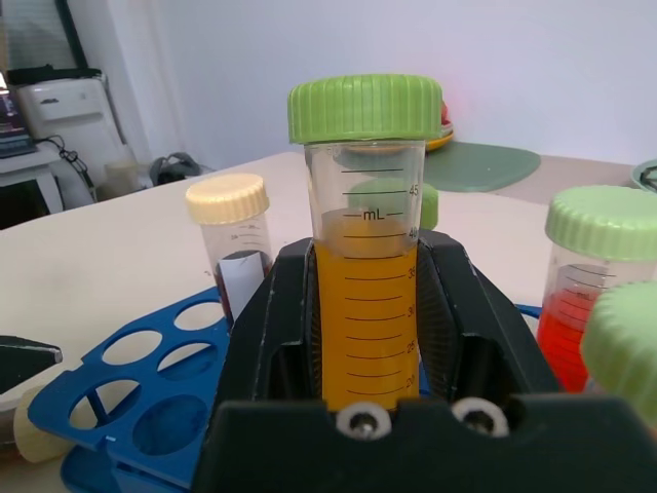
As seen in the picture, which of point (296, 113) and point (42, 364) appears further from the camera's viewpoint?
point (42, 364)

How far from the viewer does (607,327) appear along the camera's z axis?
0.245 feet

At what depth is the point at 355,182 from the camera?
0.083 metres

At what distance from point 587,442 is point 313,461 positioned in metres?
0.035

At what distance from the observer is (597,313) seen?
0.253 feet

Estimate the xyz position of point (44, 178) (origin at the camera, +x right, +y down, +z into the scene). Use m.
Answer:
(-0.786, -0.191, 1.126)

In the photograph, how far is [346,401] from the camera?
10.1cm

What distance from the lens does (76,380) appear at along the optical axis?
0.173m

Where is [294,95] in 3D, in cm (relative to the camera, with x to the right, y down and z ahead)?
(-0.6, -3.1, 8.2)

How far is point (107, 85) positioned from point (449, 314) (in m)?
1.723

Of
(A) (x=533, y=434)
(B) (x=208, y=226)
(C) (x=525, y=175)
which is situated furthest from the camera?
(C) (x=525, y=175)

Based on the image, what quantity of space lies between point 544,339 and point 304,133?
0.121 meters

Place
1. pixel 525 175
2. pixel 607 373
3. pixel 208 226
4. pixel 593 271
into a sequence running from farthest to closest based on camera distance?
pixel 525 175 → pixel 208 226 → pixel 593 271 → pixel 607 373

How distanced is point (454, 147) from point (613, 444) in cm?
64.0

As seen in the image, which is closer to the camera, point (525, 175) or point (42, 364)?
point (42, 364)

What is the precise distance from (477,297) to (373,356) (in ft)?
0.108

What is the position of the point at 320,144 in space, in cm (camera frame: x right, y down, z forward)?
(-0.1, -2.1, 8.2)

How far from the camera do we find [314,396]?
0.230 feet

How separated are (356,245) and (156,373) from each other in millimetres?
129

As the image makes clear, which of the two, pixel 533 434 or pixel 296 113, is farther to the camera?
pixel 296 113

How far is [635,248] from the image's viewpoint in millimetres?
113

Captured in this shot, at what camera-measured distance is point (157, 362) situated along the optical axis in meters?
0.179

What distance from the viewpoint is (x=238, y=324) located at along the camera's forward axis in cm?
7.1
